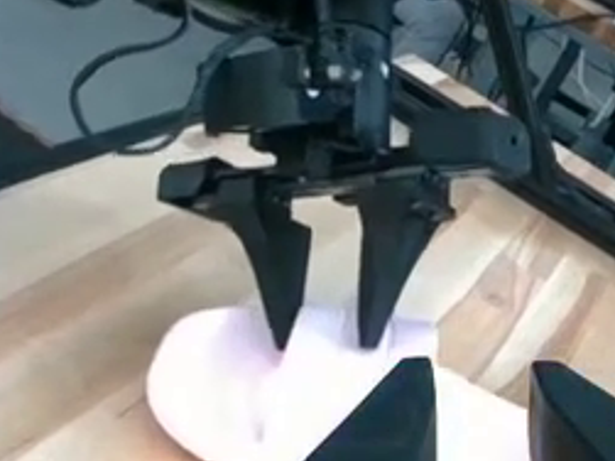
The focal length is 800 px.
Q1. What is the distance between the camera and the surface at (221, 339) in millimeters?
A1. 387 millimetres

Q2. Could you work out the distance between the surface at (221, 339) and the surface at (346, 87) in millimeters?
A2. 133 millimetres

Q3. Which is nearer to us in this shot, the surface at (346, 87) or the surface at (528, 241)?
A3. the surface at (346, 87)

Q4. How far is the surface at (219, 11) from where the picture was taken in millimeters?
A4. 394 millimetres

